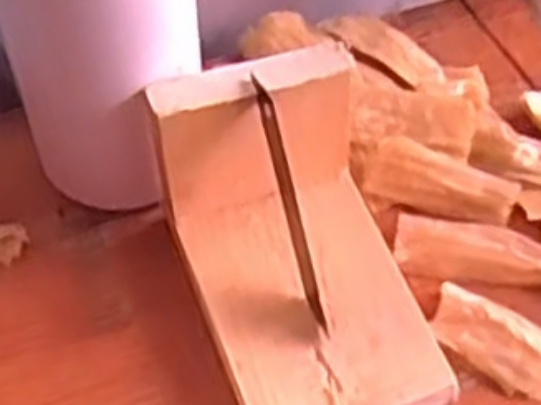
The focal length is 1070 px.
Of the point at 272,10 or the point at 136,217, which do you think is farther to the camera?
the point at 272,10

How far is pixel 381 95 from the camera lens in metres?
0.46

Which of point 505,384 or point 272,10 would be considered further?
point 272,10

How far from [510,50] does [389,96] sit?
0.07 metres

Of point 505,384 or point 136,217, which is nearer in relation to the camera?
point 505,384

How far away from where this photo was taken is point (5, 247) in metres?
0.43

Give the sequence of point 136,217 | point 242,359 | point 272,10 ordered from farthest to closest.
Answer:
1. point 272,10
2. point 136,217
3. point 242,359

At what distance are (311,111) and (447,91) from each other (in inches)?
3.47

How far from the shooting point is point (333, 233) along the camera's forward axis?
1.390 ft

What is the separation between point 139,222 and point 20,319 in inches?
2.48

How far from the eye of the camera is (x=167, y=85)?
1.263ft

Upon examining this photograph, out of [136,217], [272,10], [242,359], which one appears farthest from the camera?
[272,10]

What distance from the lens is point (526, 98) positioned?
46.7 cm

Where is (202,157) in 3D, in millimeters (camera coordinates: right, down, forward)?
(-26, -17, 401)

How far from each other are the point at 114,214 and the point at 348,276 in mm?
104

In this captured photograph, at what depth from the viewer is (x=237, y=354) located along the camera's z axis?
0.39 meters

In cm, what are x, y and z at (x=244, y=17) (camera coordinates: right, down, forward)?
(-1.3, -8.9, 50.8)

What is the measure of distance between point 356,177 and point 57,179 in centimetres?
12.7

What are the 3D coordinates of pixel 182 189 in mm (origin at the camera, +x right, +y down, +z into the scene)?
(-34, -5, 413)

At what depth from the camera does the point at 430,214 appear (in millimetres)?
444

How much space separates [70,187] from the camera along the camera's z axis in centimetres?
44.5

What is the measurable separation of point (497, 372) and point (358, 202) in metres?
0.09

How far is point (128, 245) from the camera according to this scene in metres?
0.44
